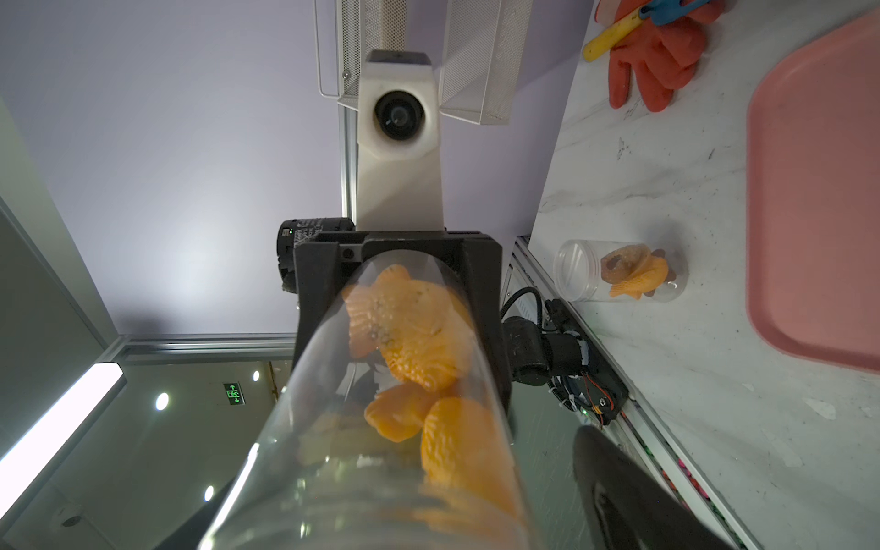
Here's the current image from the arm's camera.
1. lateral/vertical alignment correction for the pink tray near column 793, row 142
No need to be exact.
11 inches to the right; 2 inches up
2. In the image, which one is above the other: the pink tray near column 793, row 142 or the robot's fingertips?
the pink tray near column 793, row 142
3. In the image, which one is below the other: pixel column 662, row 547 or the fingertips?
pixel column 662, row 547
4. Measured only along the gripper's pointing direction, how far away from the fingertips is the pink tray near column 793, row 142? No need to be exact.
8 inches
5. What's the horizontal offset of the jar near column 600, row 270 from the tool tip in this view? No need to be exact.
7 inches to the right
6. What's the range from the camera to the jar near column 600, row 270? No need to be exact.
13 inches
